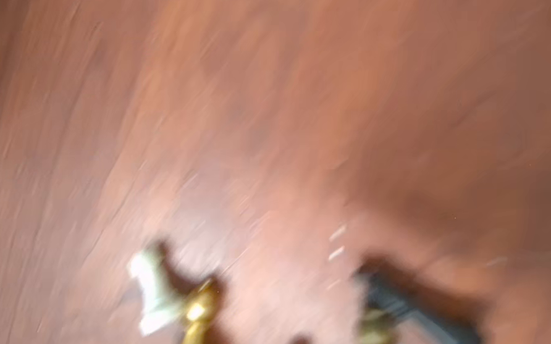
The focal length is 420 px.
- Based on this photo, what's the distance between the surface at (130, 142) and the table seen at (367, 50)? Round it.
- It's about 10 centimetres.
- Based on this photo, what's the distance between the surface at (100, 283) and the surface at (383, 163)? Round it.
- It's about 13 centimetres.
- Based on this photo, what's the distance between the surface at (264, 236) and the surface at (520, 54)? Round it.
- It's about 11 centimetres.
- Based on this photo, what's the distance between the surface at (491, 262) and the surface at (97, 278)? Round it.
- It's about 16 centimetres.
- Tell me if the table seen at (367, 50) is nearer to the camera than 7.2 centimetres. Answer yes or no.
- No
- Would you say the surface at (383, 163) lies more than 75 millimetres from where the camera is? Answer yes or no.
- Yes
